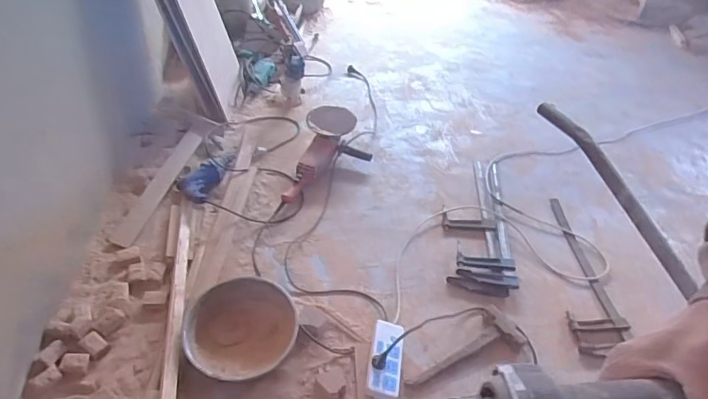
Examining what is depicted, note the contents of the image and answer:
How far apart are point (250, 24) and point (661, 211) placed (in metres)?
1.761

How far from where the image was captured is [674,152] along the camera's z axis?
70.35 inches

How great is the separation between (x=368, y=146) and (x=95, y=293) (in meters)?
1.010

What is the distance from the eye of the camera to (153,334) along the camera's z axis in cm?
125.2

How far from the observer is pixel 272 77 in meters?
2.072

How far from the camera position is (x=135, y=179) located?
5.195ft

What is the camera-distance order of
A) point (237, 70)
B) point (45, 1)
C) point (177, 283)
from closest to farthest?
point (177, 283)
point (45, 1)
point (237, 70)

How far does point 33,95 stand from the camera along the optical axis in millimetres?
1659

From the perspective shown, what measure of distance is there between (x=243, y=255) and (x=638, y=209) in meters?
1.025

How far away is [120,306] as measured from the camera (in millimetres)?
1269

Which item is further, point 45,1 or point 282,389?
point 45,1

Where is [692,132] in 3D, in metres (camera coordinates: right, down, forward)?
(1.252, -0.246, 1.835)

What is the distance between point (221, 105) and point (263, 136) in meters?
0.209

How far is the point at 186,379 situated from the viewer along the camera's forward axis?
1.126 metres

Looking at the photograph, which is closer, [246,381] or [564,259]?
[246,381]

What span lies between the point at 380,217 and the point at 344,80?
2.537ft

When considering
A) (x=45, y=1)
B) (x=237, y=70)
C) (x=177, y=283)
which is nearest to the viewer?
(x=177, y=283)

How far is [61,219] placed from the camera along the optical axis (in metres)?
1.401

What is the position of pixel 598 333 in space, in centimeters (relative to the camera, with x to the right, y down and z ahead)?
(65.9, 36.0, 133.8)

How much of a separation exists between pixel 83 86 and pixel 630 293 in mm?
1902

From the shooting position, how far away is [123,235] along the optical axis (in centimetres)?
146.6

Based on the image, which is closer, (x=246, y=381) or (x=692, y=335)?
(x=692, y=335)

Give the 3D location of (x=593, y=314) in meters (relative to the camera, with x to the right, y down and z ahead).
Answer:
(0.664, 0.317, 1.375)
